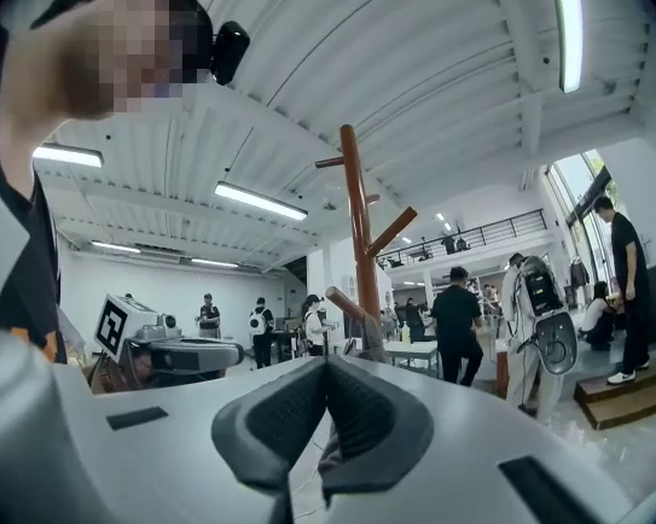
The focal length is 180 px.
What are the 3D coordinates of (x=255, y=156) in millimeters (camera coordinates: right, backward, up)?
(-786, -1747, 1143)

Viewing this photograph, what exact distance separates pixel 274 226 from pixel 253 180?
1287 mm

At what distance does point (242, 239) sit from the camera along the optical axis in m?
3.93

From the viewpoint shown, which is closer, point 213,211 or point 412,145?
point 412,145

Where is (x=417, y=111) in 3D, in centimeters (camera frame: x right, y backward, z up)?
(79.7, -127.1, 136.4)

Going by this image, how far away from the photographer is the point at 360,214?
310 millimetres

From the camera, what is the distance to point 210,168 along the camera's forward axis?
1.80 m

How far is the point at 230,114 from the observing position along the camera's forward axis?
3.608ft

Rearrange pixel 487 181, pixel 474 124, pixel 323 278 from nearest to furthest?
pixel 474 124 < pixel 487 181 < pixel 323 278

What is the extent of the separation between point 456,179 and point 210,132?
290.8 centimetres

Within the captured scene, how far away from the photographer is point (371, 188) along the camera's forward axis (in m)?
2.18

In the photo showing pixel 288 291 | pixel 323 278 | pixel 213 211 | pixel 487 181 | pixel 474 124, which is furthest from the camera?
pixel 288 291

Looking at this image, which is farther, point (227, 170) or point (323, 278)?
point (323, 278)

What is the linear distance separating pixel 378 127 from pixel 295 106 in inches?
31.17

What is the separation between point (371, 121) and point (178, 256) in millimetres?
5118

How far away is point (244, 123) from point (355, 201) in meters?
1.73

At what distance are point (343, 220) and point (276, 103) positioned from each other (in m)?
2.36

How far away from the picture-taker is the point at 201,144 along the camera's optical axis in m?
1.45

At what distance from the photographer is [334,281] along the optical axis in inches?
138.50

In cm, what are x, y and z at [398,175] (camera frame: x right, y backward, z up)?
(90.5, -215.4, 112.8)

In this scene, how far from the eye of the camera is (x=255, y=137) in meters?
1.51

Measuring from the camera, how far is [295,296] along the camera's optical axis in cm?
482.4

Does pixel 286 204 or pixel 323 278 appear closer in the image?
pixel 286 204
